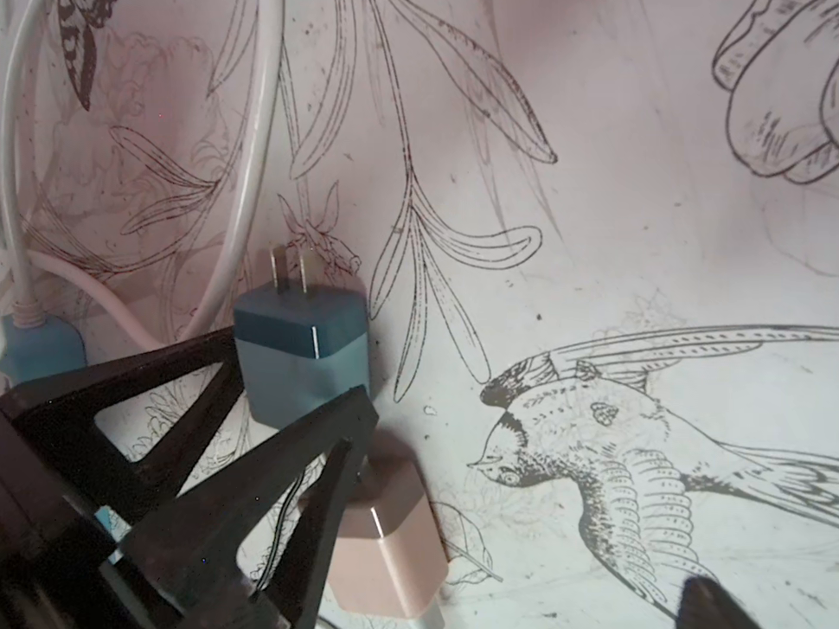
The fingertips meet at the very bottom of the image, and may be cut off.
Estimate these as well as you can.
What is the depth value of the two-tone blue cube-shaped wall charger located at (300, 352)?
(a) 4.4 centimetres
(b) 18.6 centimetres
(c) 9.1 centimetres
(b) 18.6 centimetres
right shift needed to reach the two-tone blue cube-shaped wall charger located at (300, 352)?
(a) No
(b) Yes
(a) No
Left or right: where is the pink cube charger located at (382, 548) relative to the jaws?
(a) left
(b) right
(a) left
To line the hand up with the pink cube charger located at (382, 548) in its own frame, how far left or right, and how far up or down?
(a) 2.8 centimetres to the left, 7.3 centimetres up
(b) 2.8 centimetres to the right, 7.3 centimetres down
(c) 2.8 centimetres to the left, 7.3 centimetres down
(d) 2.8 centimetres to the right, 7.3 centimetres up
(c) 2.8 centimetres to the left, 7.3 centimetres down
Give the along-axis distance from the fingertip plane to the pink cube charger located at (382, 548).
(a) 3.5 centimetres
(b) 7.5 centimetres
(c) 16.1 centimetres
(b) 7.5 centimetres
